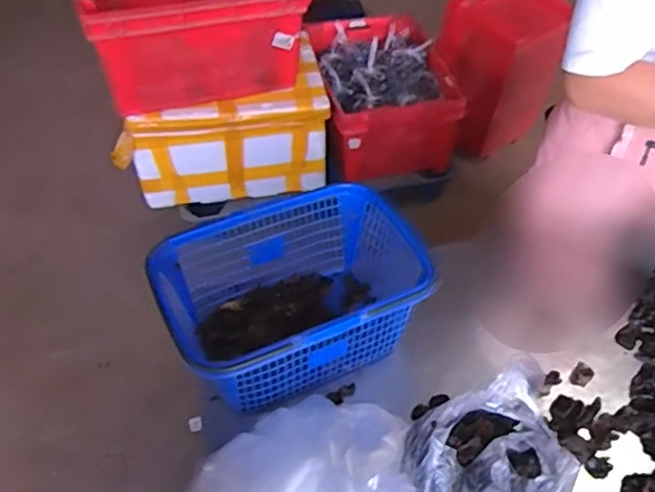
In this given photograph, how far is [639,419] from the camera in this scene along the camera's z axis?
2.598 feet

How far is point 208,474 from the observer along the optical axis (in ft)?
2.28

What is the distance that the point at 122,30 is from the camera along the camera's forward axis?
161.5cm

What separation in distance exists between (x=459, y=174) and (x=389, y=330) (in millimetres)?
1788

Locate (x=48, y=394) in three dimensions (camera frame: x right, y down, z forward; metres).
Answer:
(-0.781, 0.420, 1.749)

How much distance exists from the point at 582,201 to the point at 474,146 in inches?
57.89

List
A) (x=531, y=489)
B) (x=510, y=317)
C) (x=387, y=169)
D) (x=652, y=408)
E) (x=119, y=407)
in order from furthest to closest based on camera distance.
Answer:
(x=387, y=169) > (x=119, y=407) > (x=510, y=317) > (x=652, y=408) > (x=531, y=489)

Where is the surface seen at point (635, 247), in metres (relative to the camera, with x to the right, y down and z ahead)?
(0.514, 0.002, 0.985)

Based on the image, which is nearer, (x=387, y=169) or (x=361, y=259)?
(x=361, y=259)

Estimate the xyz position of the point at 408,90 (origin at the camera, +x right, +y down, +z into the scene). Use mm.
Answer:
(286, -545, 2164)

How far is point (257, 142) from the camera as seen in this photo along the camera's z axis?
1.98m

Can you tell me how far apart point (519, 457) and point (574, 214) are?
0.48m

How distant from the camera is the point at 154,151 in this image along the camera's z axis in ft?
6.32

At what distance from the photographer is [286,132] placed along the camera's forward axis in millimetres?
1979

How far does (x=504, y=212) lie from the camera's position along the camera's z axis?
1074 mm

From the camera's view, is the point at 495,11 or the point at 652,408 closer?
the point at 652,408

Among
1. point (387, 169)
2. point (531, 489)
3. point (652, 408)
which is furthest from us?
point (387, 169)

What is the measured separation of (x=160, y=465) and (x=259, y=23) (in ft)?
3.99

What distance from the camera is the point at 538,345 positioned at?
914 mm

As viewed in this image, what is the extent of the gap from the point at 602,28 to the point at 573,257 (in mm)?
377

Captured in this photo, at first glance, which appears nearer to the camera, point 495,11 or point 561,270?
point 561,270

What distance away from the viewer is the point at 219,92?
73.52 inches

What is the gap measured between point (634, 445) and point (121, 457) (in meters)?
1.30
